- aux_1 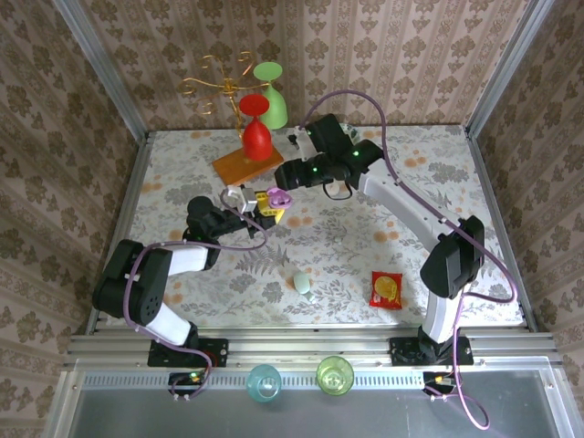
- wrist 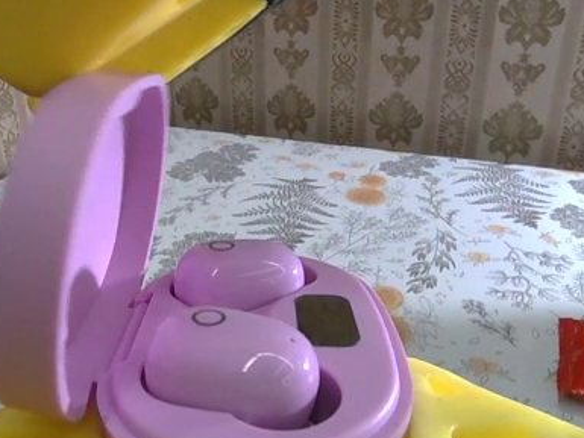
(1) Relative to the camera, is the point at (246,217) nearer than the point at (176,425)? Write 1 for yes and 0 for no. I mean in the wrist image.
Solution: 0
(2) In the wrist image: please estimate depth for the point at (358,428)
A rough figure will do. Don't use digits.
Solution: six centimetres
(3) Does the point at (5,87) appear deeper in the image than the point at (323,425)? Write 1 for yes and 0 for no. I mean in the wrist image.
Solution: 1
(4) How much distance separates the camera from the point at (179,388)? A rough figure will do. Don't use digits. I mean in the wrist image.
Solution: seven centimetres
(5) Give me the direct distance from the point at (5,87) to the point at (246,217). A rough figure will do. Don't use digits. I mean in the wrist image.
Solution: thirty-three centimetres
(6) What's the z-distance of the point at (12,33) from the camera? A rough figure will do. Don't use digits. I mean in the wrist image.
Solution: seven centimetres
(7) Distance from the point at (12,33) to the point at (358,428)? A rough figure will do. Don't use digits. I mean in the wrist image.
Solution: six centimetres
